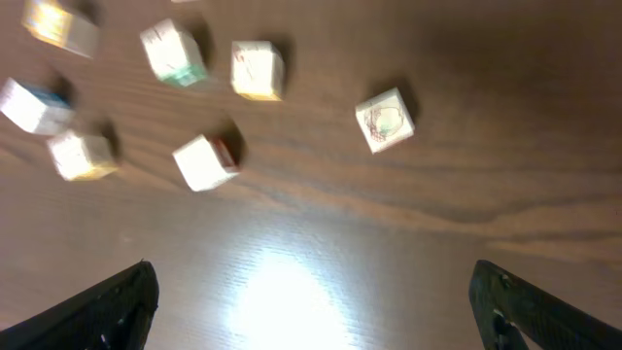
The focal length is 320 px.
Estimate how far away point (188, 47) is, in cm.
24.3
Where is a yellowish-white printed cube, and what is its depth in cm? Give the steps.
Position in the image: (81, 152)
Endpoints: (74, 132), (90, 179)
Apparent span = √((90 − 74)² + (179 − 132)²) = 50 px
Real span ≈ 4.4 cm
Distance from the camera = focal length × real span / apparent span = 320 × 4.4 / 50 = 28.2 cm
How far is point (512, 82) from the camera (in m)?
0.216
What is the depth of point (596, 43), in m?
0.205
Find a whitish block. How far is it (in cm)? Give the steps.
Position in the image: (383, 117)
Endpoints: (374, 98), (395, 143)
Apparent span = √((395 − 374)² + (143 − 98)²) = 50 px
Real span ≈ 3.3 cm
Distance from the camera = focal length × real span / apparent span = 320 × 3.3 / 50 = 21.1 cm
